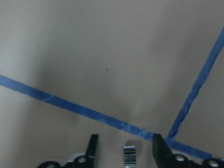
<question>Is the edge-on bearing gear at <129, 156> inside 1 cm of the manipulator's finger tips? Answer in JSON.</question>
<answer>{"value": false}</answer>
